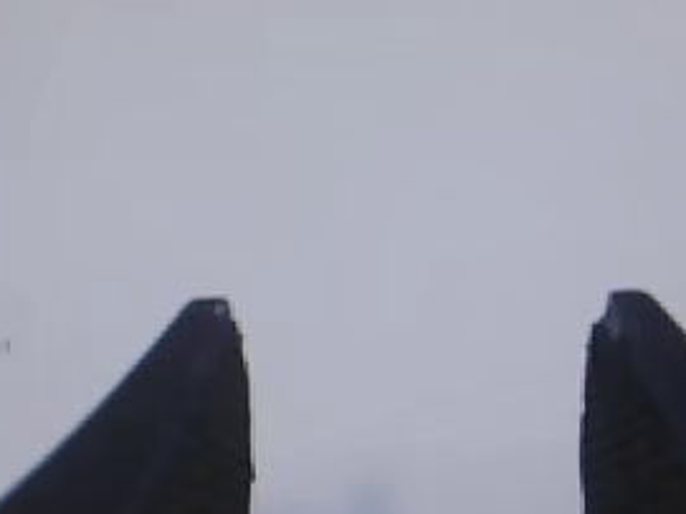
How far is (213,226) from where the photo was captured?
17.29 inches

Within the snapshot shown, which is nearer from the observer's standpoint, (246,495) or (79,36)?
(246,495)

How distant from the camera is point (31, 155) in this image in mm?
458

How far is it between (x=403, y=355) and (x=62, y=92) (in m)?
0.168

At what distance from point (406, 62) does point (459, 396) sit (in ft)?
0.445

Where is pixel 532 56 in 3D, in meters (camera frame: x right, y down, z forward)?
(0.073, -0.076, 0.468)

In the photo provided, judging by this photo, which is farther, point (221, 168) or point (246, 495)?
point (221, 168)

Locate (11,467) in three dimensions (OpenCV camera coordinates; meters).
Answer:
(-0.101, 0.063, 0.403)

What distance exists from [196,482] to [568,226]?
345 mm

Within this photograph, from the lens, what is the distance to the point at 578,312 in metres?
0.415

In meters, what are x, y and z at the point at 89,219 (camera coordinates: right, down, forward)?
(-0.088, -0.014, 0.444)

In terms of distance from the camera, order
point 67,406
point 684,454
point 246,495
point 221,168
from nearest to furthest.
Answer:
point 684,454 < point 246,495 < point 67,406 < point 221,168

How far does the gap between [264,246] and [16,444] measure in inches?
3.89

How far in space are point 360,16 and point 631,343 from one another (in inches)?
15.40

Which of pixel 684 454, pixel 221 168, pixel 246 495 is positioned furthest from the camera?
pixel 221 168

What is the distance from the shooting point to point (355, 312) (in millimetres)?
420

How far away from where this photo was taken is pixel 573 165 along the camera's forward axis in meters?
0.443

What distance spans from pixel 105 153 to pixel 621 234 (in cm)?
18.7

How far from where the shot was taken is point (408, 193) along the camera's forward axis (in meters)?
0.441

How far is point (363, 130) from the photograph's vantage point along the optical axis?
0.455m

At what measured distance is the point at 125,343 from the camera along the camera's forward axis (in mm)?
420

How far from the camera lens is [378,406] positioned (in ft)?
1.327
